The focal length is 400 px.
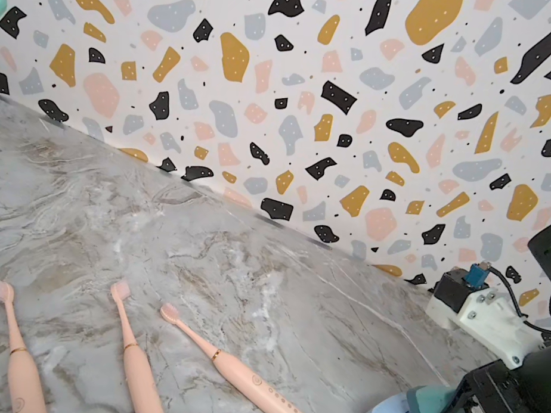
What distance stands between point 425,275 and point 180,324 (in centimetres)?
53.4

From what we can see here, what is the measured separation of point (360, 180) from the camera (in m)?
0.693

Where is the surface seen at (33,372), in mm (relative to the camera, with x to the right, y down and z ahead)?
(-199, 127, 288)

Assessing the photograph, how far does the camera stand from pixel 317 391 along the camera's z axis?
0.455 metres

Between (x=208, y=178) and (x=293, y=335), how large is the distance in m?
0.297

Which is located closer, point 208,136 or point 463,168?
point 208,136

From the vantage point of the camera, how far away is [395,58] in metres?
0.606

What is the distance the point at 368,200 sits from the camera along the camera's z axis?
71.2cm

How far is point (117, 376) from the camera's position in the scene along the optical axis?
13.48 inches

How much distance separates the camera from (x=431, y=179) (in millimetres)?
696

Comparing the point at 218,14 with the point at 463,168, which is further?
the point at 463,168

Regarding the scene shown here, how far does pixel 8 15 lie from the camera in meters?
0.539

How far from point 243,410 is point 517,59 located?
54.8cm

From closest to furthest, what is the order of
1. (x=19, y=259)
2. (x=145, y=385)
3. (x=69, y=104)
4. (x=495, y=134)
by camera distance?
(x=145, y=385), (x=19, y=259), (x=69, y=104), (x=495, y=134)

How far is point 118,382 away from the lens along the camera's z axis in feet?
1.109

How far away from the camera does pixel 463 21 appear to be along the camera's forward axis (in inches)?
23.25

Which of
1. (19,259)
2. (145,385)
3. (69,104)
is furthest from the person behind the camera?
(69,104)

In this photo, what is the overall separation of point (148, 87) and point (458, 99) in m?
0.442

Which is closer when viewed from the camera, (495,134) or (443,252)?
(495,134)

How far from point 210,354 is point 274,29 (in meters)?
0.408

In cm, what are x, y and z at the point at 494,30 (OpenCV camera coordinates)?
(26.5, -20.2, 59.7)

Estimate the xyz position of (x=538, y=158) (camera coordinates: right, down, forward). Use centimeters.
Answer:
(37.5, -5.8, 68.7)

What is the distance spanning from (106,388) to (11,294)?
0.121 meters
